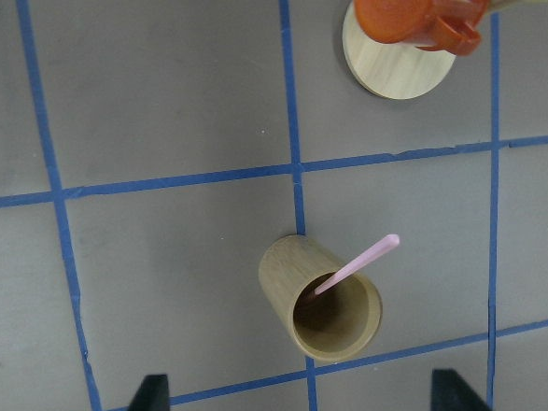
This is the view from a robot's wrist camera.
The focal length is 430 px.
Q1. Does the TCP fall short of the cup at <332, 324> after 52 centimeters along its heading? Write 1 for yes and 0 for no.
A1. 0

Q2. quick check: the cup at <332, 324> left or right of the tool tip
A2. right

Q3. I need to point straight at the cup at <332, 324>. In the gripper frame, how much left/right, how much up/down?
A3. right by 5.2 centimeters and down by 6.6 centimeters

